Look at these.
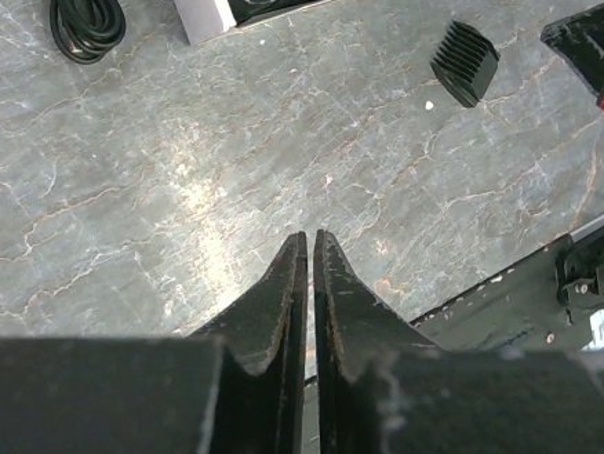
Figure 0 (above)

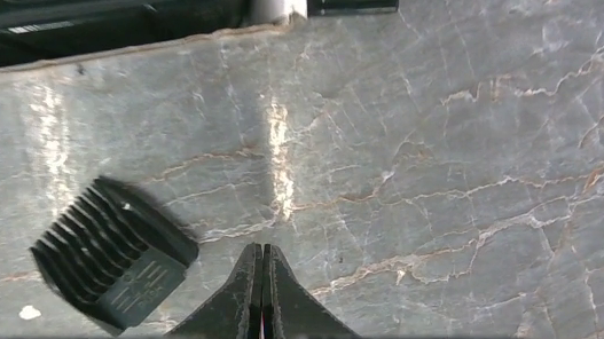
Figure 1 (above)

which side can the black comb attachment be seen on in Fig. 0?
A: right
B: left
A: right
